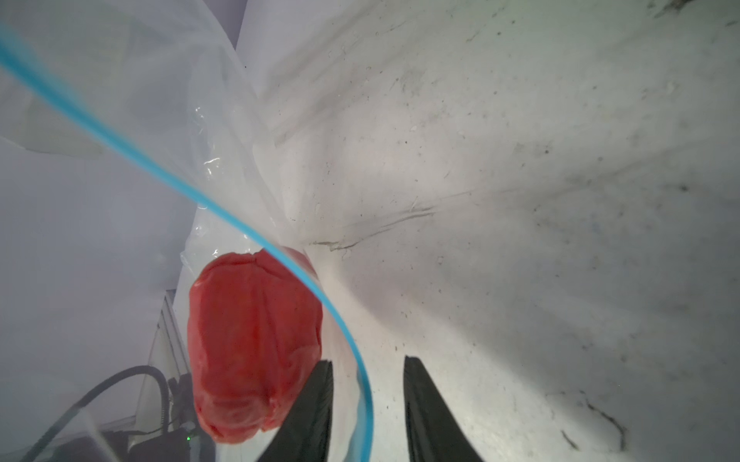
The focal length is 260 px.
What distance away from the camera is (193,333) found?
10.9 cm

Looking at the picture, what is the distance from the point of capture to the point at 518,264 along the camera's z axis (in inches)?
4.86

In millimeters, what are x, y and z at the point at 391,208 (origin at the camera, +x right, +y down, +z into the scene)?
(18, -9, 177)

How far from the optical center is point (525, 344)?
11.7cm

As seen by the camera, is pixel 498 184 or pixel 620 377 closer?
pixel 620 377

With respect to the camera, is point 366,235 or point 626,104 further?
point 366,235

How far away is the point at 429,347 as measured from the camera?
0.482ft

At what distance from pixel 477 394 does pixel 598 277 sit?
7.4 centimetres

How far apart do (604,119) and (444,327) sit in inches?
4.57

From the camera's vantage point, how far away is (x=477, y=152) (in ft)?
0.469

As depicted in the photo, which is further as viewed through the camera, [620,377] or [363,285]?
[363,285]

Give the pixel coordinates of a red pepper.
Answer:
[253,340]

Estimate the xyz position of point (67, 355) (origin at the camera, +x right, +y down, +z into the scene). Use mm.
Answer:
(-525, 220, 457)

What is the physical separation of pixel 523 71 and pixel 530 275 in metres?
0.096

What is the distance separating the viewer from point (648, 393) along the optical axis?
9.2 centimetres

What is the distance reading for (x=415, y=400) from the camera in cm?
7.3

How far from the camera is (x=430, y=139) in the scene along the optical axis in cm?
16.3

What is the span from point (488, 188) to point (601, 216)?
0.047 meters
